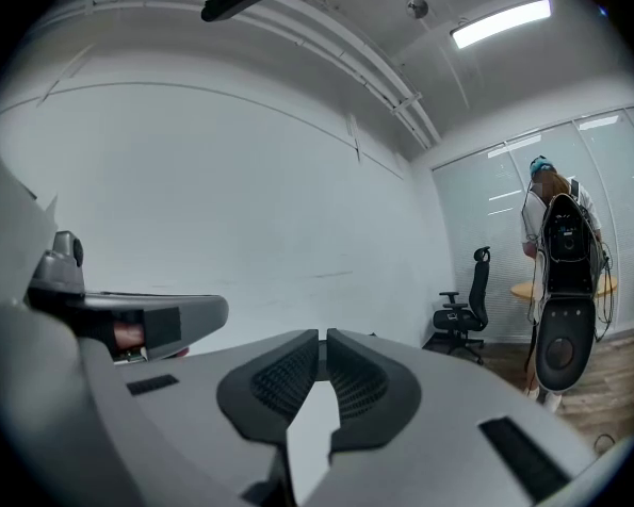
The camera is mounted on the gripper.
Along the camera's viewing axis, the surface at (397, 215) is 148 cm out.
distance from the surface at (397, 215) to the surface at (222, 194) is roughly 151 cm
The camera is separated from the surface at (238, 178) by 64 cm.
